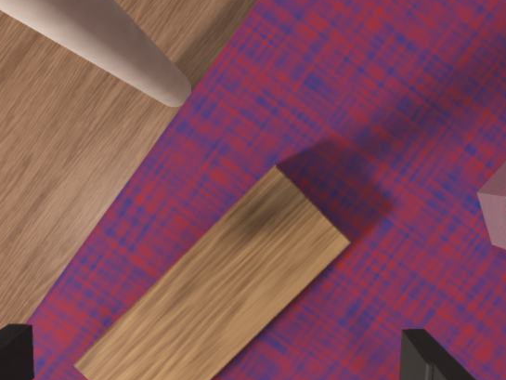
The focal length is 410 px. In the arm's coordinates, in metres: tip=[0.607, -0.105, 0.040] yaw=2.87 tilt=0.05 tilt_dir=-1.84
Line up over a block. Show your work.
Block: at (214, 297)
Going straight down, the gripper lands at: (233, 291)
Error right in the image ≈ -0.007 m
Error up in the image ≈ -0.002 m
Image right, in the arm's axes = (cos(yaw), sin(yaw)) = (cos(2.87), sin(2.87)) = (-0.963, 0.268)
Image up, in the arm's axes = (-sin(yaw), cos(yaw)) = (-0.268, -0.963)
Move = error right · image right + error up · image up = -0.007 · (-0.963, 0.268) + (-0.002) · (-0.268, -0.963) = (0.007, 0.000) m
Target = tip + move = (0.607, -0.105) + (0.007, 0.000) = (0.614, -0.105) m
Distance to move = √(0.007² + 0.000²) = 0.007 m
Lined up to begin with (within 0.02 m)? 0.007 < 0.02, so yes
